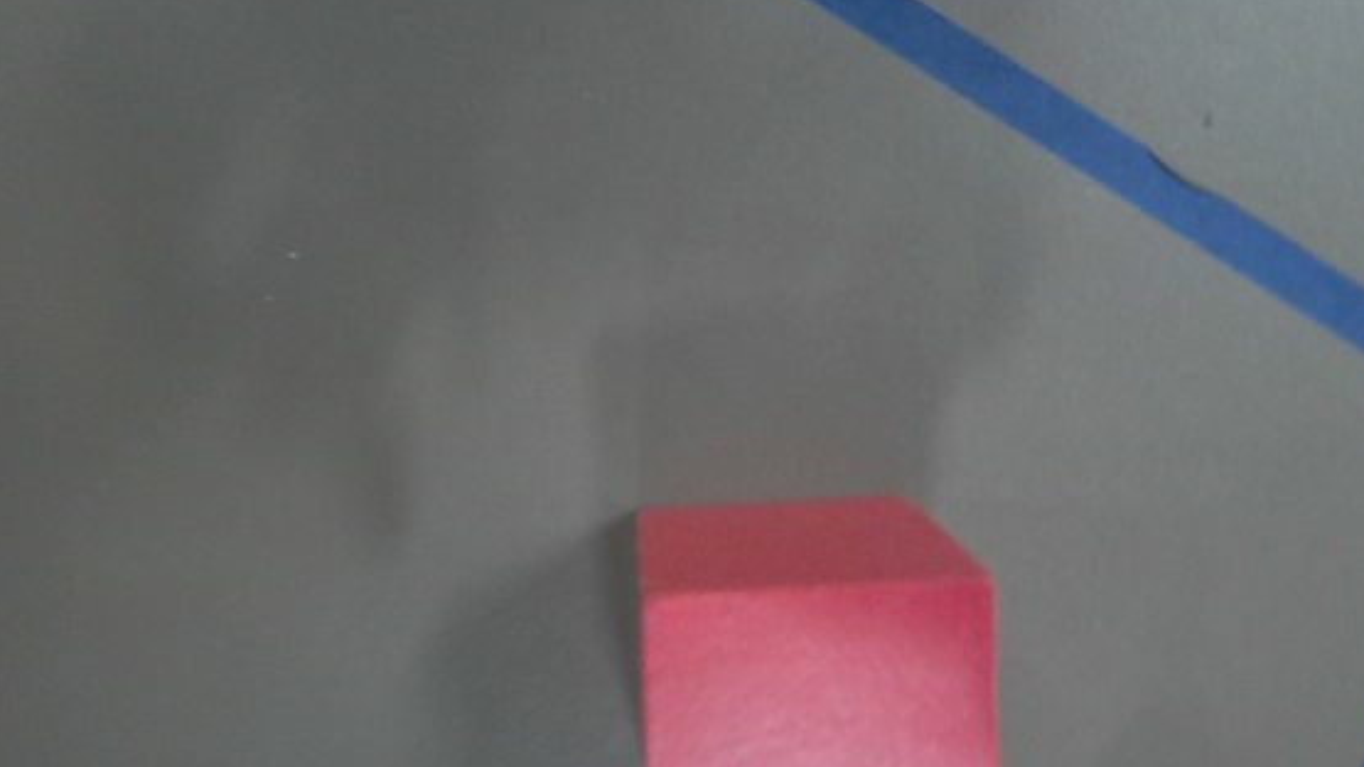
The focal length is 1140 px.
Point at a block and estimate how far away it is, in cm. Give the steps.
Pixel: (822, 706)
Opposite edges: (645, 697), (994, 690)
Size in the image = sqrt((994 - 645)**2 + (697 - 690)**2) = 349 px
Physical size ~ 4.9 cm
Distance from the camera = focal length * physical size / size in the image = 1140 * 4.9 / 349 = 16.0 cm
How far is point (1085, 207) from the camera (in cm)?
20.8
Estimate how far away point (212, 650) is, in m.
0.206
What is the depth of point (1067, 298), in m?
0.209
